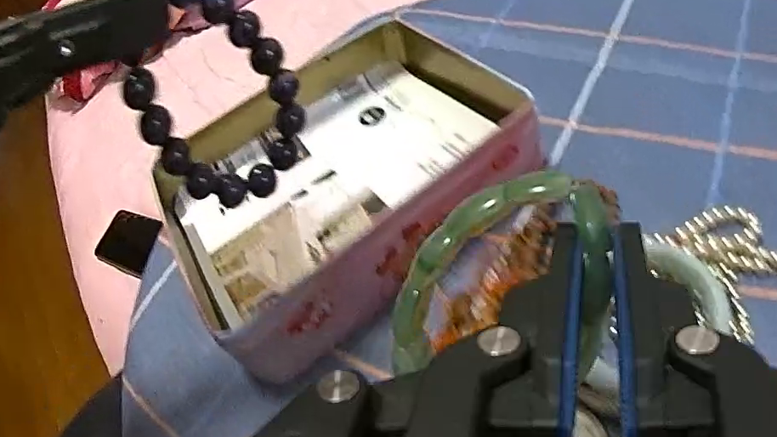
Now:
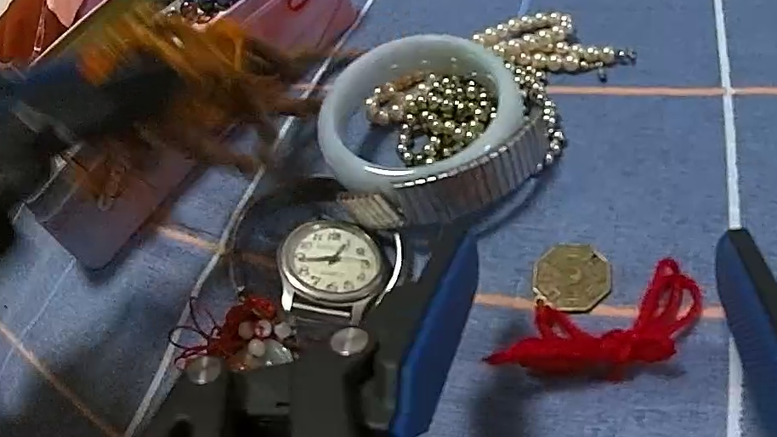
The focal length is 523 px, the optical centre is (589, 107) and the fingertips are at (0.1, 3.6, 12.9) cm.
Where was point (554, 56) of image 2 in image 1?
[744, 257]
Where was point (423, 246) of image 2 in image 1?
[638, 428]
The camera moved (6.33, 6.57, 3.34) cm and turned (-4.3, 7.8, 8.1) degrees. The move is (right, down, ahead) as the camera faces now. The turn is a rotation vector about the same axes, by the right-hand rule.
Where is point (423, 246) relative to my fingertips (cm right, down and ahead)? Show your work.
Same point in image 1: (638, 428)
Lens distortion: too large to triangulate
Depth by eye ≈ 15.6 cm
Right of the camera ≈ -5.3 cm
Down from the camera ≈ 4.4 cm
Offset = (right, down, depth) − fingertips = (-5.3, 4.4, 15.6) − (0.1, 3.6, 12.9) = (-5.4, 0.8, 2.7) cm
Would closing now pinch that exact spot? no
